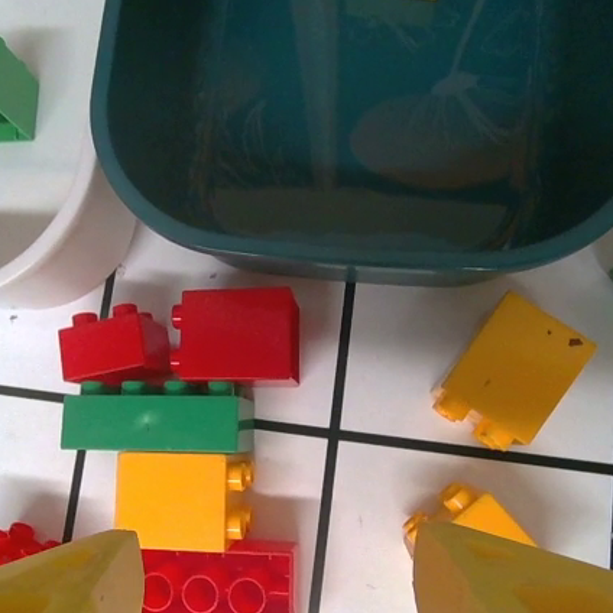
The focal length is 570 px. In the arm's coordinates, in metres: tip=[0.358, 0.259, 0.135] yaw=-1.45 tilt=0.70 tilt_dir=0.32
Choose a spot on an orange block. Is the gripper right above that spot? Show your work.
Orange block: pixel (177, 500)
Spot straight below the gripper: (329, 509)
Error right in the picture ≈ -0.048 m
Error up in the picture ≈ 0.005 m
Picture right, in the arm's axes = (cos(yaw), sin(yaw)) = (cos(-1.45), sin(-1.45)) = (0.121, -0.993)
Picture up, in the arm's axes = (-sin(yaw), cos(yaw)) = (0.993, 0.121)
Move = error right · picture right + error up · picture up = -0.048 · (0.121, -0.993) + 0.005 · (0.993, 0.121) = (-0.001, 0.048) m
New position = tip + move = (0.358, 0.259) + (-0.001, 0.048) = (0.357, 0.307) m
Length of the move = √((-0.001)² + 0.048²) = 0.048 m
Lined up (within 0.02 m)? 0.048 ≥ 0.02, so no
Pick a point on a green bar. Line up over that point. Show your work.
Green bar: pixel (155, 424)
Spot straight below the gripper: (329, 509)
Error right in the picture ≈ -0.056 m
Error up in the picture ≈ 0.031 m
Picture right, in the arm's axes = (cos(yaw), sin(yaw)) = (cos(-1.45), sin(-1.45)) = (0.121, -0.993)
Picture up, in the arm's axes = (-sin(yaw), cos(yaw)) = (0.993, 0.121)
Move = error right · picture right + error up · picture up = -0.056 · (0.121, -0.993) + 0.031 · (0.993, 0.121) = (0.024, 0.059) m
New position = tip + move = (0.358, 0.259) + (0.024, 0.059) = (0.382, 0.318) m
Length of the move = √(0.024² + 0.059²) = 0.064 m
Already lined up (within 0.02 m)? 0.064 ≥ 0.02, so no
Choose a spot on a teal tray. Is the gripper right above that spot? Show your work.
Teal tray: pixel (378, 255)
Spot straight below the gripper: (329, 509)
Error right in the picture ≈ 0.022 m
Error up in the picture ≈ 0.071 m
Picture right, in the arm's axes = (cos(yaw), sin(yaw)) = (cos(-1.45), sin(-1.45)) = (0.121, -0.993)
Picture up, in the arm's axes = (-sin(yaw), cos(yaw)) = (0.993, 0.121)
Move = error right · picture right + error up · picture up = 0.022 · (0.121, -0.993) + 0.071 · (0.993, 0.121) = (0.073, -0.013) m
New position = tip + move = (0.358, 0.259) + (0.073, -0.013) = (0.431, 0.246) m
Length of the move = √(0.073² + (-0.013)²) = 0.074 m
Lined up (within 0.02 m)? 0.074 ≥ 0.02, so no
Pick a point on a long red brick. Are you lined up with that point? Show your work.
Long red brick: pixel (217, 594)
Spot straight below the gripper: (329, 509)
Error right in the picture ≈ -0.036 m
Error up in the picture ≈ -0.027 m
Picture right, in the arm's axes = (cos(yaw), sin(yaw)) = (cos(-1.45), sin(-1.45)) = (0.121, -0.993)
Picture up, in the arm's axes = (-sin(yaw), cos(yaw)) = (0.993, 0.121)
Move = error right · picture right + error up · picture up = -0.036 · (0.121, -0.993) + (-0.027) · (0.993, 0.121) = (-0.031, 0.032) m
New position = tip + move = (0.358, 0.259) + (-0.031, 0.032) = (0.327, 0.291) m
Length of the move = √((-0.031)² + 0.032²) = 0.045 m
Lined up (within 0.02 m)? 0.045 ≥ 0.02, so no
